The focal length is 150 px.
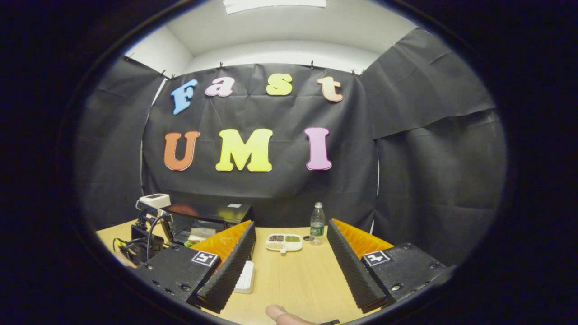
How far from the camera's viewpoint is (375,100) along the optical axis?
34.08 inches

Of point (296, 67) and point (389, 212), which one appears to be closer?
point (389, 212)

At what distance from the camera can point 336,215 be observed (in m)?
0.87

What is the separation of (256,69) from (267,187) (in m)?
1.05

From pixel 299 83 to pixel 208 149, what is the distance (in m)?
0.85

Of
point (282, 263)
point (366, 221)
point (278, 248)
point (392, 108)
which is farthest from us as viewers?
point (366, 221)

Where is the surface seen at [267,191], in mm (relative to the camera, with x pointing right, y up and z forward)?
(-139, -179, 853)

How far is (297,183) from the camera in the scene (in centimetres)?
87.0

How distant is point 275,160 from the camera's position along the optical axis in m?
0.88

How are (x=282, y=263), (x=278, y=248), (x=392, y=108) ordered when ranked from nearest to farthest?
(x=282, y=263) → (x=278, y=248) → (x=392, y=108)

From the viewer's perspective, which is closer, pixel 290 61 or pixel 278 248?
pixel 278 248

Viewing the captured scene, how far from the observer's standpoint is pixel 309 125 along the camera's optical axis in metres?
0.92

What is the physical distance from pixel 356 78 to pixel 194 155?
4.895 ft

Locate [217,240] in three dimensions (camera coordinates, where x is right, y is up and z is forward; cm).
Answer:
(-5.9, -6.9, 9.2)

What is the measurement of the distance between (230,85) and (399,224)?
1.58 meters

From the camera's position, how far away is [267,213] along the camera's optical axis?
838 millimetres

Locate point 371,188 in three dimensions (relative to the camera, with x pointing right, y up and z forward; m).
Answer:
(0.577, -0.180, 0.897)

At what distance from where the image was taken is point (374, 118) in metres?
0.90

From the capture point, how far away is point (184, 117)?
78.0cm

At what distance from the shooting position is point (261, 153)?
2.864 feet

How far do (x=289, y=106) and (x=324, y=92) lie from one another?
0.31 metres

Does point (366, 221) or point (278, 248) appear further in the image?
point (366, 221)

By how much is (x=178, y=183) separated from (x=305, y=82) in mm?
1244
